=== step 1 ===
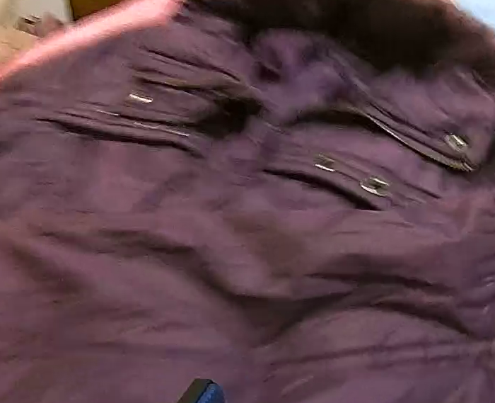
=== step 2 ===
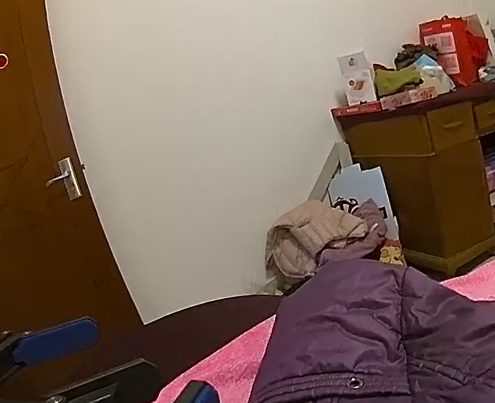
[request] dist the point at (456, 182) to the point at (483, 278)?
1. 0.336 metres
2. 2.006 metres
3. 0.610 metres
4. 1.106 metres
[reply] 4
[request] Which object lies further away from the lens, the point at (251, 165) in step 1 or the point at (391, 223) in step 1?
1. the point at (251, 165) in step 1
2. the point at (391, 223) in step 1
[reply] 1
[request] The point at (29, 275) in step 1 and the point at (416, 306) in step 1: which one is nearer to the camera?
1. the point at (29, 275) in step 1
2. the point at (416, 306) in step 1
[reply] 2
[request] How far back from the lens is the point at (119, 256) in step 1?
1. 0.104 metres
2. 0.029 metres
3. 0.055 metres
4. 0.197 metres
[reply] 4
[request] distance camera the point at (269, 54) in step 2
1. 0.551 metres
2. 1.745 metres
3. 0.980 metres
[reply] 2
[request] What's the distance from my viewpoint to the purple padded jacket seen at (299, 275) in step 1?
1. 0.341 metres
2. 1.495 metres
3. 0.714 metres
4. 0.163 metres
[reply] 4
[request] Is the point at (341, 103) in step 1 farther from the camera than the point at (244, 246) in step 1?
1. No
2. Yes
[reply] 2
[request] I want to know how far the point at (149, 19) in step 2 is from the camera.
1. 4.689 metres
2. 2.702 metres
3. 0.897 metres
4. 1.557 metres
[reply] 4
